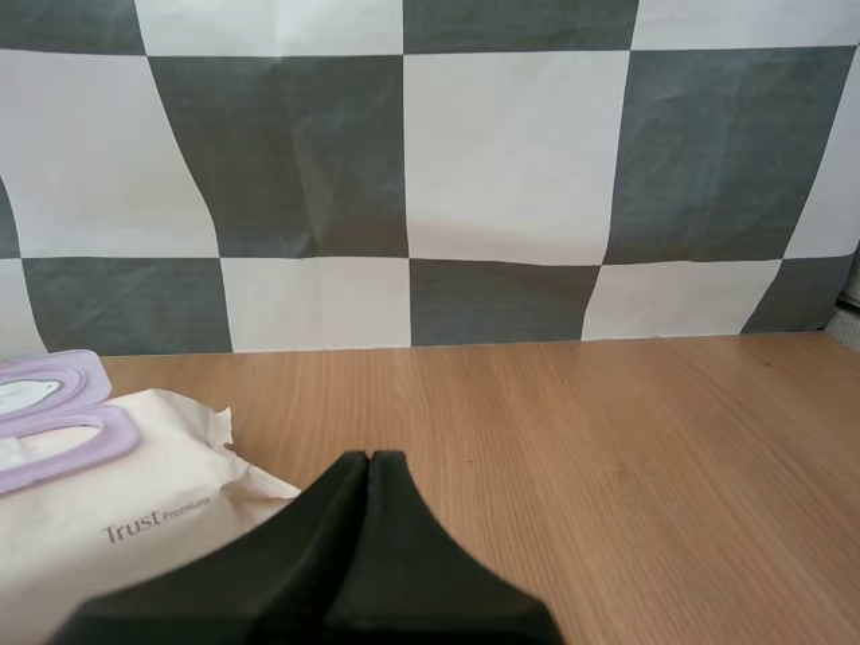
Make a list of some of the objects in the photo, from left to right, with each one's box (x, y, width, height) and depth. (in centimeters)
- checkered cloth: [0, 0, 860, 355]; 37.5 cm
- white wet wipes pack: [0, 390, 298, 255]; 21.9 cm

